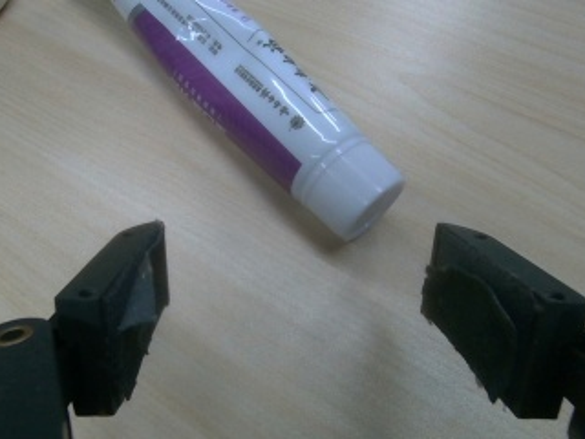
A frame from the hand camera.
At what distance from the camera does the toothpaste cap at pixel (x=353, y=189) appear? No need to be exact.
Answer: The photo places the toothpaste cap at pixel (x=353, y=189) at a depth of 116 mm.
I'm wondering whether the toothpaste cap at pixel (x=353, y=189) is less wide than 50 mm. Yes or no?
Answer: Yes.
